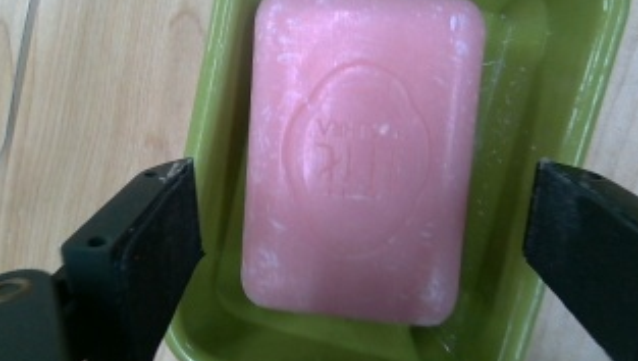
I want to know how far the green plastic dish near x=590, y=35 is from the camera. [cm]
9.6 cm.
How much distance separates the camera from the pink rectangular soap bar near x=359, y=153 (cm)?
9.4 cm.
From the camera, how far is the surface at x=361, y=119 (cm)?
9.3 cm.
